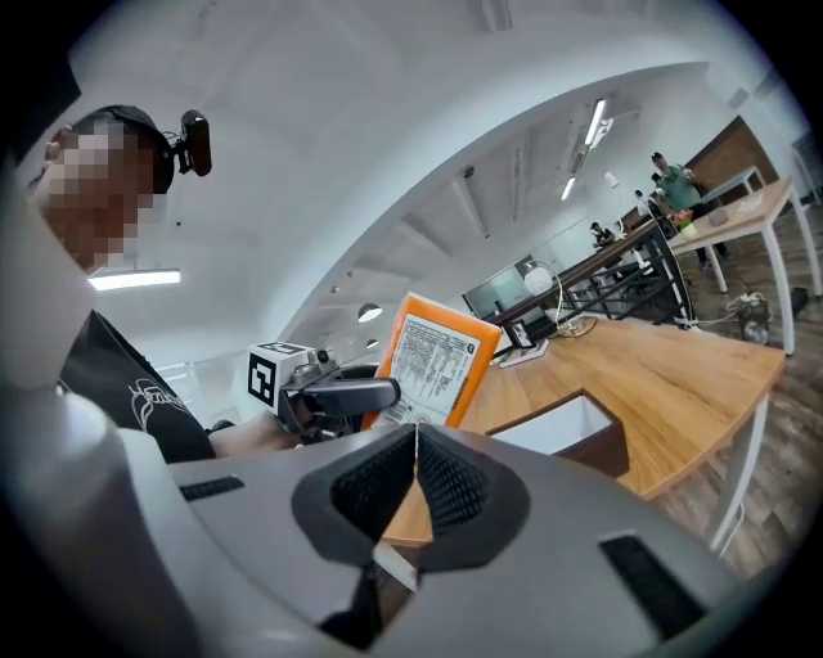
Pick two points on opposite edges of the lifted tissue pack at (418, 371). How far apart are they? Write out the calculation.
Actual span: about 9.0 cm
Edge pixels: (384, 359), (475, 393)
Span in the image = sqrt((475 - 384)^2 + (393 - 359)^2) = 97 px
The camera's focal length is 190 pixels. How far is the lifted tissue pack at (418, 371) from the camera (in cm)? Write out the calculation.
Distance = focal length * actual span / span in the image = 190 * 9.0 / 97 = 17.6 cm
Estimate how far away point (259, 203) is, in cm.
194.6
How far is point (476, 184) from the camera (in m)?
3.609
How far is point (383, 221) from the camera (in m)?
1.578
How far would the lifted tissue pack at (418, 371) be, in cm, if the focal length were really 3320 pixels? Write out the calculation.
Distance = focal length * actual span / span in the image = 3320 * 9.0 / 97 = 308.0 cm
